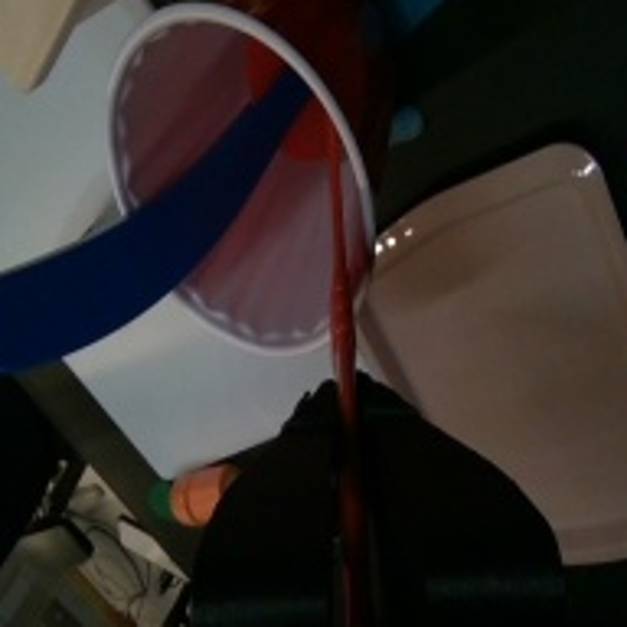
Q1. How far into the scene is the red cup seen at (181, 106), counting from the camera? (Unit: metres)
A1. about 0.20 m

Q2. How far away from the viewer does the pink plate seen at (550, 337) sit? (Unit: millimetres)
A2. about 280 mm

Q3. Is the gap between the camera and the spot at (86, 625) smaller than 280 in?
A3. yep

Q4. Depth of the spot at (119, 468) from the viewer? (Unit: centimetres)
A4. about 54 cm

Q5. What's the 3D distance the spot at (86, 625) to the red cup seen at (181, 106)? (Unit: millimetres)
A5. about 3361 mm

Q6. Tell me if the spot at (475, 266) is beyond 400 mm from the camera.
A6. nope

